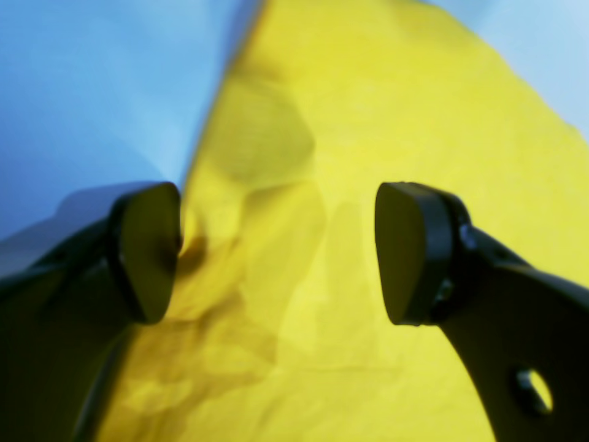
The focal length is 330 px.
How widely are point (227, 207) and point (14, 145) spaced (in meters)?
0.07

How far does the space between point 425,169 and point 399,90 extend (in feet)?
0.12

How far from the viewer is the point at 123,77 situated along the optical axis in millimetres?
105

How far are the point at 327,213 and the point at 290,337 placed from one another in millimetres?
55

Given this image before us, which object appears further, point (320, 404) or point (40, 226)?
point (320, 404)

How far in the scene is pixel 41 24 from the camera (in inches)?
3.77

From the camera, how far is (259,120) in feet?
0.37

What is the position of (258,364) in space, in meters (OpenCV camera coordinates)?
(-0.015, 0.059, 0.135)

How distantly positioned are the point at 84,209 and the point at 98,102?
0.114 feet

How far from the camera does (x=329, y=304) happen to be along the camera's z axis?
0.14 meters

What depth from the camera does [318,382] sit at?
0.480 feet

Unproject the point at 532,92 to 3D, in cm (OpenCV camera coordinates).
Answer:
(12.0, -6.5, 17.1)

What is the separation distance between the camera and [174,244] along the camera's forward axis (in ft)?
0.33

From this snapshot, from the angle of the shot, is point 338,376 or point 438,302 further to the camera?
point 338,376

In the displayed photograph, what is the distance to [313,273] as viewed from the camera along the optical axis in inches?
5.07

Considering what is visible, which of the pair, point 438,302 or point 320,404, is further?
point 320,404

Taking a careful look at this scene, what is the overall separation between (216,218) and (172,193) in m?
0.02

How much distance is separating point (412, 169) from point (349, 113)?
3.8 centimetres

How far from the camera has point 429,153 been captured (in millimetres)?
152

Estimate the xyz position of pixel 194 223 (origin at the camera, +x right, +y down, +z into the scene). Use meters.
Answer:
(-0.032, 0.001, 0.106)

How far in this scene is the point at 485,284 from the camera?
0.230 ft
